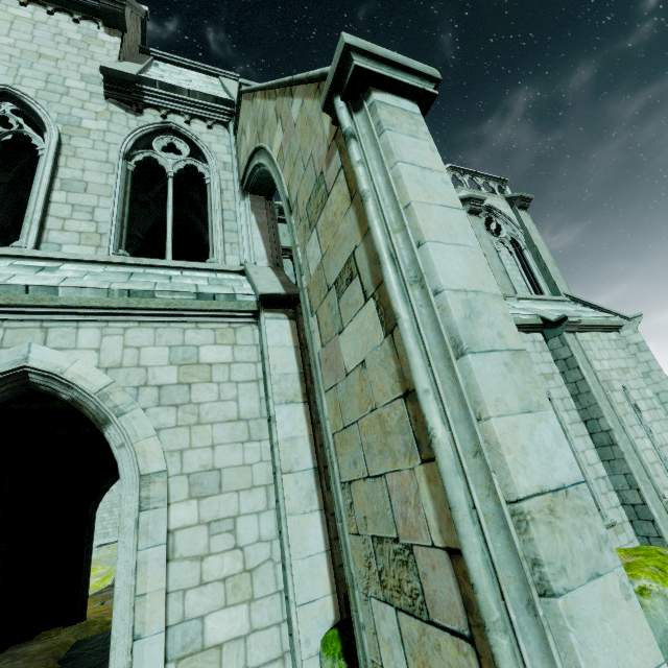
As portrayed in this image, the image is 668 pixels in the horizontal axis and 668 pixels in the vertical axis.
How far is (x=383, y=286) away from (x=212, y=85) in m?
14.0

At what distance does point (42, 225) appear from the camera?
619 cm

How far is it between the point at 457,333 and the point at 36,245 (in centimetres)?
741

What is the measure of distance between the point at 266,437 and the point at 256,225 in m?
4.79

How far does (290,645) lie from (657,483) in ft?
33.0

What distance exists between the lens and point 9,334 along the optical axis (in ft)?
15.3

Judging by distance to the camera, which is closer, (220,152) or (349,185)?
(349,185)

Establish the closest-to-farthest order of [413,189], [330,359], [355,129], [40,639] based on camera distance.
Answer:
[413,189]
[355,129]
[330,359]
[40,639]

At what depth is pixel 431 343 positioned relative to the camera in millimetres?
1923

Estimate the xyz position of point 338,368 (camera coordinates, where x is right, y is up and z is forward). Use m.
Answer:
(0.04, -0.31, 3.00)

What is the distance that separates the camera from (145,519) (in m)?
4.26

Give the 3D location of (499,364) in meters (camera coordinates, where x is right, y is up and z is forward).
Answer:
(0.91, -0.17, 1.83)

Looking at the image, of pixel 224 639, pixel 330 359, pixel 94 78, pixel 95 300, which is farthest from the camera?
pixel 94 78

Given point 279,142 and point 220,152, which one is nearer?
point 279,142

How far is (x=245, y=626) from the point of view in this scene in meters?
4.21

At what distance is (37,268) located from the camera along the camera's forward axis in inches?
215

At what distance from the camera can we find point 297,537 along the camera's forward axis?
180 inches

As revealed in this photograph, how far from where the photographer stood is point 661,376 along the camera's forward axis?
10.6 m

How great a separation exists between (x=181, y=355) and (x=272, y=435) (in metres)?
1.99

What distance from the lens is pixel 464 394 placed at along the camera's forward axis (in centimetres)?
174

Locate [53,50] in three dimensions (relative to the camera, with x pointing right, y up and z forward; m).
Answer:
(-6.91, 6.99, 8.23)

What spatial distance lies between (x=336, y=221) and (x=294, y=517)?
3976mm

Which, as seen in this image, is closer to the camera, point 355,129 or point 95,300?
point 355,129
